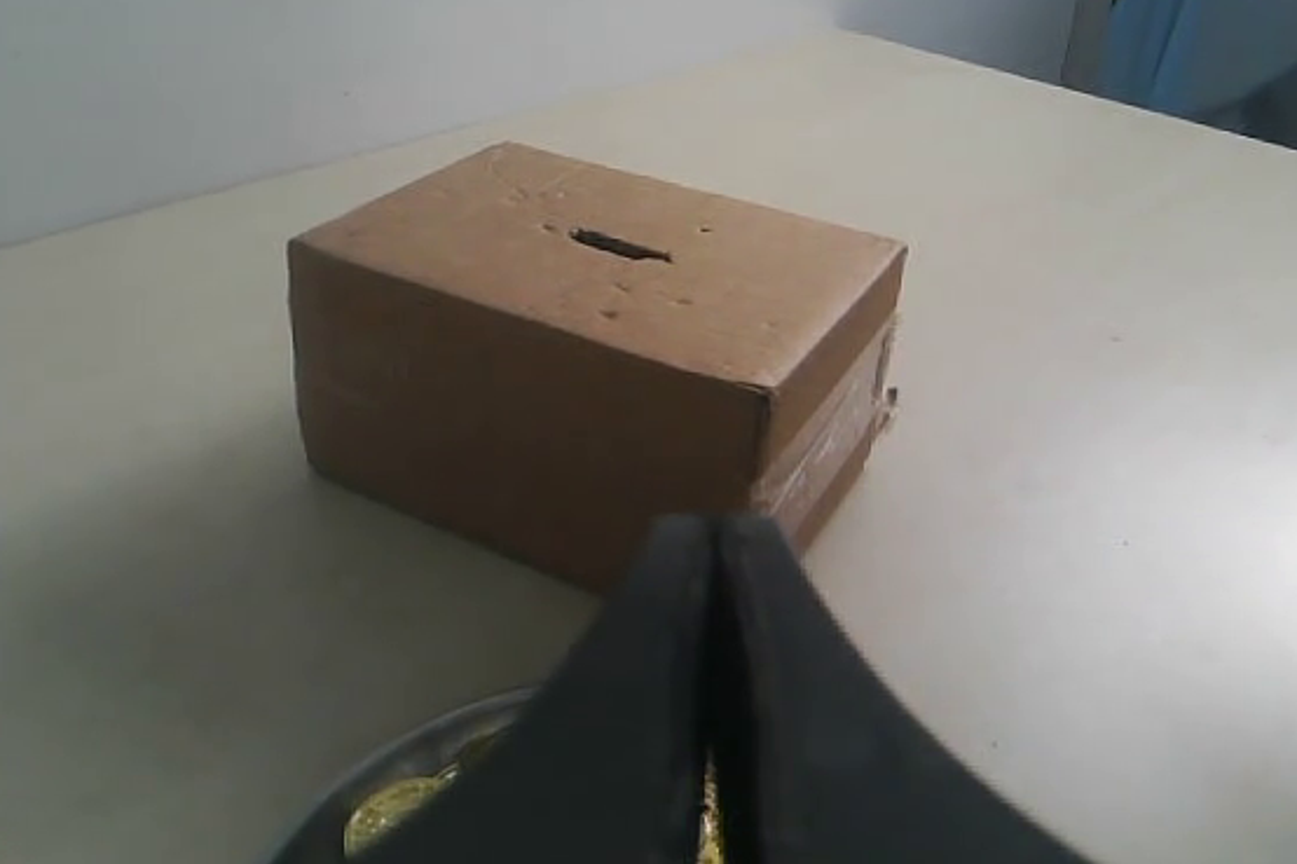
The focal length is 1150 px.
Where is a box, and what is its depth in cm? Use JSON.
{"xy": [556, 354], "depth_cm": 37.4}
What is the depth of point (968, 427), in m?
0.521
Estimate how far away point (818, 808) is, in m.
0.067
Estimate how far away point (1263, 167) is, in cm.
83.3
